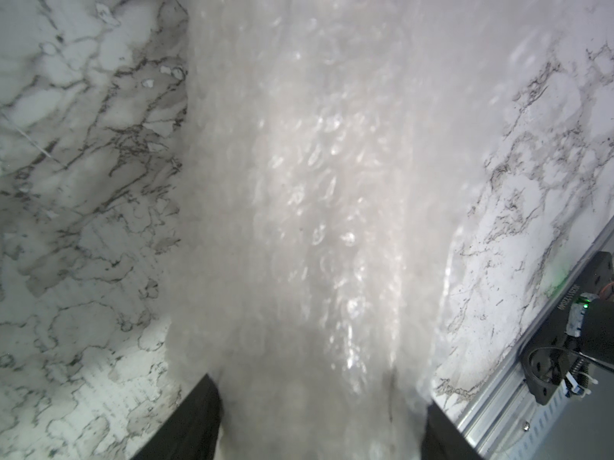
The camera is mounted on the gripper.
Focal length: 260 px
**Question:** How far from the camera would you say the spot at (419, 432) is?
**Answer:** It's about 72 mm away.

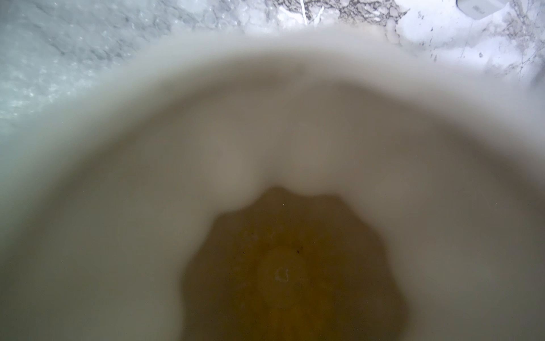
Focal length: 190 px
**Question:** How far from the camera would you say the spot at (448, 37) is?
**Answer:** It's about 226 mm away.

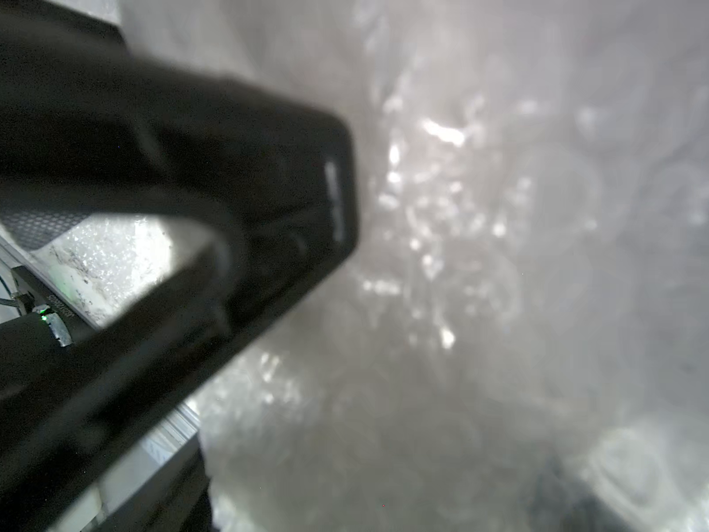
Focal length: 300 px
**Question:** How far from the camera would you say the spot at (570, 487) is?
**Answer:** It's about 106 mm away.

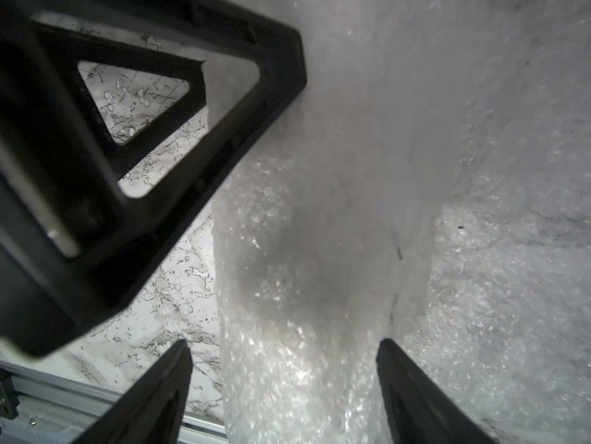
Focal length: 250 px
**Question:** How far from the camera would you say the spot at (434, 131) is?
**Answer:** It's about 147 mm away.

